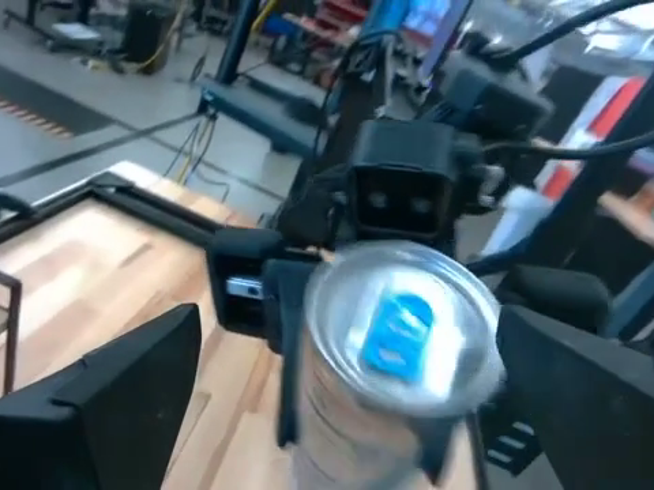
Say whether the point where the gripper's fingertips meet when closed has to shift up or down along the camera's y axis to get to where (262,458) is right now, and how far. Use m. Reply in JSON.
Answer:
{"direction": "down", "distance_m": 0.220}

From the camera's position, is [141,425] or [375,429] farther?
[375,429]

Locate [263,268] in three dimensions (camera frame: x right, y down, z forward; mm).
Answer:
(-31, 12, 214)

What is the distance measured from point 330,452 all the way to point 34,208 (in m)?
0.701

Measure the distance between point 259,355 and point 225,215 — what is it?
1.202 ft

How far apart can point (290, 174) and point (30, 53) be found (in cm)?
225.2

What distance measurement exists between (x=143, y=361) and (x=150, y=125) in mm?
3499

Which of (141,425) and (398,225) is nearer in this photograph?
(141,425)

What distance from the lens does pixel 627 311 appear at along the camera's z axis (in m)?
2.349

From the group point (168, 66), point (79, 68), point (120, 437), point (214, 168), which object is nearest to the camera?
point (120, 437)

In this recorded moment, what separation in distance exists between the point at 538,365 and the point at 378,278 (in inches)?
1.77

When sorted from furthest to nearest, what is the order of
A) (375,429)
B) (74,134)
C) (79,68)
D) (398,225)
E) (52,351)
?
(79,68), (74,134), (52,351), (398,225), (375,429)

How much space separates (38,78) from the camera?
3122 mm

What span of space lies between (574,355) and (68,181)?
2597 mm

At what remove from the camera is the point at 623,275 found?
2.455 metres

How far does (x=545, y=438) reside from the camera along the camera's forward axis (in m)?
0.090

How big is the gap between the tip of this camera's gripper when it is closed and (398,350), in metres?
0.011

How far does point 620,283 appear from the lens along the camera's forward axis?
246.5cm

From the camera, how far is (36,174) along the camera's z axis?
2188 mm

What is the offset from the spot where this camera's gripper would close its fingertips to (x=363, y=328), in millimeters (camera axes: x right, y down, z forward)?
(1, 1, 2)

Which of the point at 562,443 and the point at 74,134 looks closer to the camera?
the point at 562,443

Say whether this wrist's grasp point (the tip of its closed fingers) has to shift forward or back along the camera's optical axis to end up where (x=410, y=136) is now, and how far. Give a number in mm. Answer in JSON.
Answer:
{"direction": "forward", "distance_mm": 82}

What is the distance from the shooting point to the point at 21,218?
0.636 m

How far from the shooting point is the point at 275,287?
0.205m

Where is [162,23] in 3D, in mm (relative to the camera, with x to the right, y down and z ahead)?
(-1509, -2035, 4016)

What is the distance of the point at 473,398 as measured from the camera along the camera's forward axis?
4.18 inches

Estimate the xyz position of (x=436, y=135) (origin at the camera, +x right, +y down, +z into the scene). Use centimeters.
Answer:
(4.7, -4.7, 19.1)
